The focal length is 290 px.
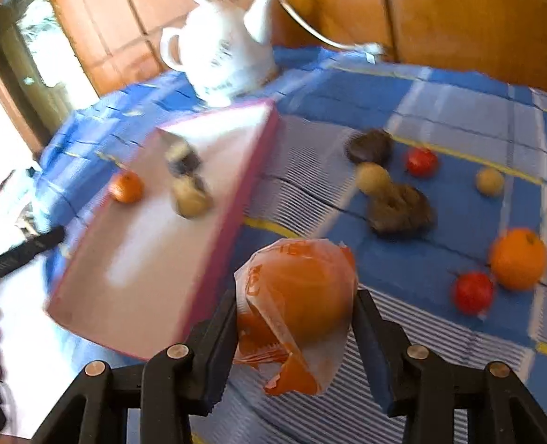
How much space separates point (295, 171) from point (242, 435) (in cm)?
22.0

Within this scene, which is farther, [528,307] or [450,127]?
[450,127]

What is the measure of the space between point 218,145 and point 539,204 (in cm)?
35.1

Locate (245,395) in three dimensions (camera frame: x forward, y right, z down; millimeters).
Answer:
(148, -18, 102)

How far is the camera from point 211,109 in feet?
1.482

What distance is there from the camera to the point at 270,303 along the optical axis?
96mm

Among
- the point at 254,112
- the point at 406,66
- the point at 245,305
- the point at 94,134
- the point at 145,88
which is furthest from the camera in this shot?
the point at 145,88

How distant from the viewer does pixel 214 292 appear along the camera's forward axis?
7.80 inches

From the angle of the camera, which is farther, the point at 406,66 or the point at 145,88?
the point at 145,88

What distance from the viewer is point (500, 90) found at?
0.270 m

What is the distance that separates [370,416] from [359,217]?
14.6cm

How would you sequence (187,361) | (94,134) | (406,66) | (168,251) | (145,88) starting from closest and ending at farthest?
1. (187,361)
2. (168,251)
3. (406,66)
4. (94,134)
5. (145,88)

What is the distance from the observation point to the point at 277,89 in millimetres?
414

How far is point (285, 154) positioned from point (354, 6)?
33.1 centimetres

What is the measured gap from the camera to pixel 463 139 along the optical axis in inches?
9.33

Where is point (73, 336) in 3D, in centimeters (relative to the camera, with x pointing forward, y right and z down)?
(22.3, -20.4, 11.5)

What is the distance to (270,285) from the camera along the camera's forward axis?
9.9 cm

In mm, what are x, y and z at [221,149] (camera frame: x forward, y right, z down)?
(336, -64, -87)

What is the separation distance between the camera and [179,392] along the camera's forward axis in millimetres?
64

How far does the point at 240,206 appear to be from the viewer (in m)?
0.239

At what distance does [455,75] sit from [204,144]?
1.223 feet

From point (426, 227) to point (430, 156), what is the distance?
0.237ft
